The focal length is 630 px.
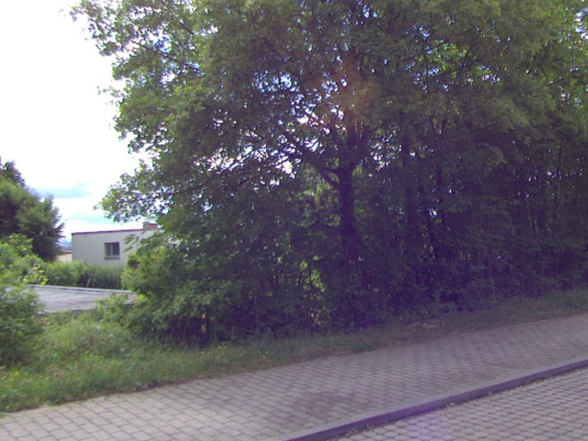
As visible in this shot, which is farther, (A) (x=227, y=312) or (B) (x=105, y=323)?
(A) (x=227, y=312)

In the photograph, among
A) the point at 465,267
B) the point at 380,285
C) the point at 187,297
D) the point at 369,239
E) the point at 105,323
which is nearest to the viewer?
the point at 105,323

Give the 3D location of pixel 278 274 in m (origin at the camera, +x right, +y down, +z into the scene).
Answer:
(-0.23, 0.85, 10.35)

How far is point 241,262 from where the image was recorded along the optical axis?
922 cm

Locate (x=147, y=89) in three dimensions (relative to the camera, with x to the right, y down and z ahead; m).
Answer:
(-1.76, -1.53, 7.81)

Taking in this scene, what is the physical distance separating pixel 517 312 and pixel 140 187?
231 inches

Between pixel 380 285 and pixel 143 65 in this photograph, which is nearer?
pixel 143 65

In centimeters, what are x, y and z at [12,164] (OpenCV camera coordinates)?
(-2143, -414, 4988)

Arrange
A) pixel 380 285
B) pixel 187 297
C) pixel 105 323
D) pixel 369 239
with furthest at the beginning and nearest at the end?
1. pixel 369 239
2. pixel 380 285
3. pixel 187 297
4. pixel 105 323

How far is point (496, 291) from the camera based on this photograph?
479 inches

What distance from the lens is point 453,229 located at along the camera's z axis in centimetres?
1062

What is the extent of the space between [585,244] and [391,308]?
5.92 metres

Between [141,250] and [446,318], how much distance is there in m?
4.34

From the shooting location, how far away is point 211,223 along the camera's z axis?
307 inches

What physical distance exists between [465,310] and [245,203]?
451 centimetres

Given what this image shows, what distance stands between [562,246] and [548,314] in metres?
3.39

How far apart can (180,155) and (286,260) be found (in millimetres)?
2165

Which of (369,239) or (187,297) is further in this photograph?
(369,239)

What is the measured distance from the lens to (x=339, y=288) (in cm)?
899

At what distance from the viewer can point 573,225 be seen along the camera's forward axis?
514 inches

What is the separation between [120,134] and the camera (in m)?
7.58

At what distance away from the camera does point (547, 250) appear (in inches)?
538

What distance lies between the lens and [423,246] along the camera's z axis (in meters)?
10.8
